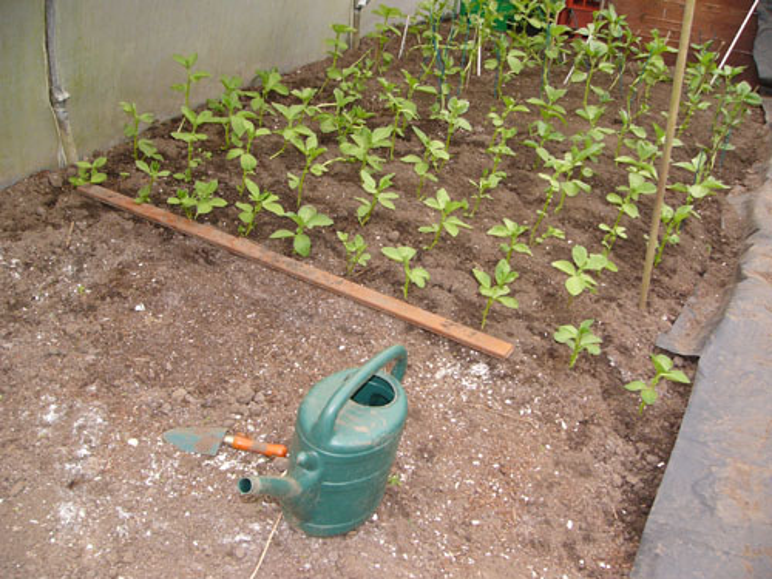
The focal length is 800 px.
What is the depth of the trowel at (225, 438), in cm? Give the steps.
Endpoints: (165, 440), (283, 444)
Physical size ≈ 25.6 cm
Size in pixels = sqrt((283 - 165)^2 + (444 - 440)^2) = 118 px
Depth = focal length * physical size / size in pixels = 800 * 25.6 / 118 = 173.6 cm
